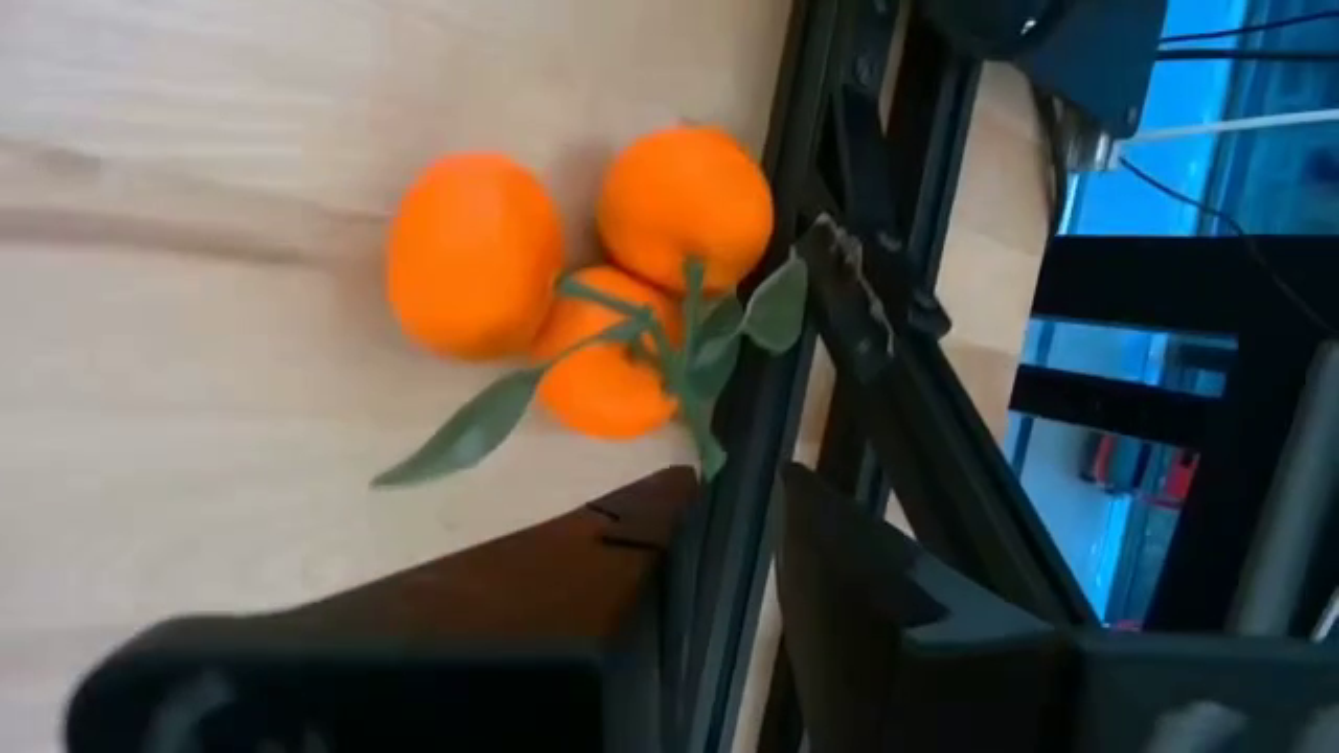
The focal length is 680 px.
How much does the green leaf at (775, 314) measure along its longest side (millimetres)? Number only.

25

